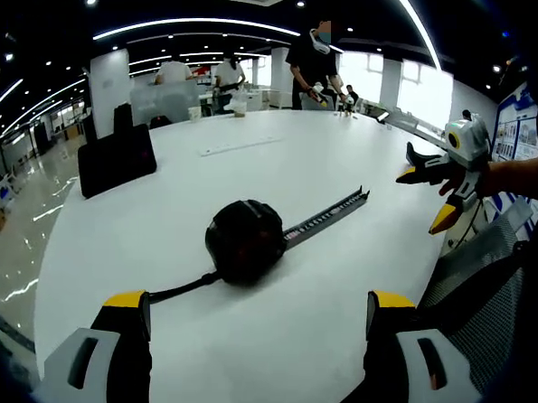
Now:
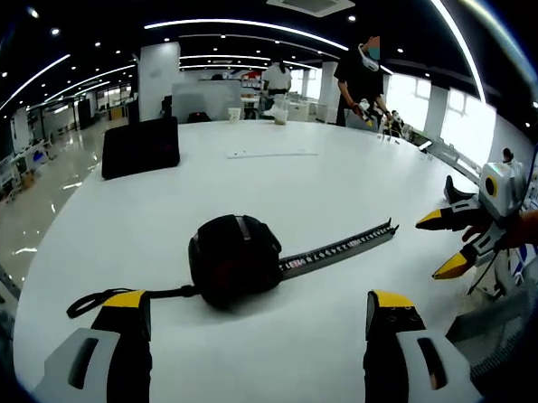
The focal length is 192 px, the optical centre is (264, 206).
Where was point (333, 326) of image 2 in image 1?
[338, 279]
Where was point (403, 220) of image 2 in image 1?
[373, 186]
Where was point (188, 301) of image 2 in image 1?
[209, 288]
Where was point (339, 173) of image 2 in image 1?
[307, 153]
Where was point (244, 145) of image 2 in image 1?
[213, 141]
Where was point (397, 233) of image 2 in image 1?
[369, 197]
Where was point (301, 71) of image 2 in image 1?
[250, 61]
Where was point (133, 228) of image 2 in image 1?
[133, 237]
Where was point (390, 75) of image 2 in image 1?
[340, 53]
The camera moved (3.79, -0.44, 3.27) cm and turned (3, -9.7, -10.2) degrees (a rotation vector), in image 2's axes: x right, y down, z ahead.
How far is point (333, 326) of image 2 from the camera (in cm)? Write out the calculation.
Same point in image 1: (338, 279)
Lens distortion: too large to triangulate
Depth: about 16.4 cm
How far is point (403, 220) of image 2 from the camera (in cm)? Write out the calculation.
Same point in image 1: (373, 186)
Lens distortion: too large to triangulate
Depth: about 33.4 cm
